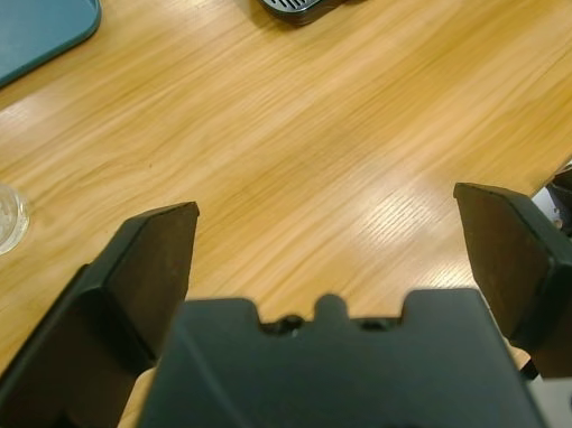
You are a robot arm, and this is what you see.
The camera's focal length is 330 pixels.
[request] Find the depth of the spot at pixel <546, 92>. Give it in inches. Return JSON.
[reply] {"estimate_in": 13.6}
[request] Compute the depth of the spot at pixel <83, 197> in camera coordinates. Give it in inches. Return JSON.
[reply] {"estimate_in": 12.2}
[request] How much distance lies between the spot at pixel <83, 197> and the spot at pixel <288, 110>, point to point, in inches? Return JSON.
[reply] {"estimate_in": 7.8}
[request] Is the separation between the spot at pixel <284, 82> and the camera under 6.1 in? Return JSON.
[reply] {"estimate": false}
